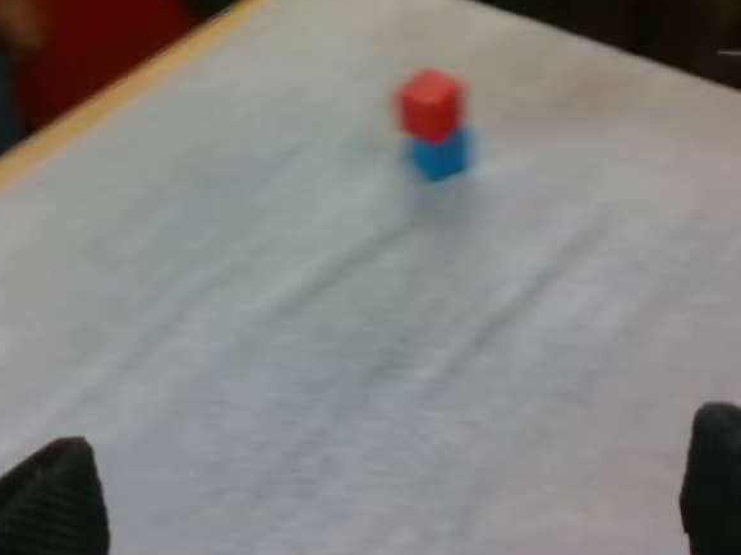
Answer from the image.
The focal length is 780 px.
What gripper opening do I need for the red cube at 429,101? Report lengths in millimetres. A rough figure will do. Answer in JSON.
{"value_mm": 46}
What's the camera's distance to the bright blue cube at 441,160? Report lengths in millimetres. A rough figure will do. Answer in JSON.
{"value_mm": 598}
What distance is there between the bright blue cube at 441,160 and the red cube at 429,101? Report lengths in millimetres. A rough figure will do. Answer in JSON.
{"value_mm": 54}
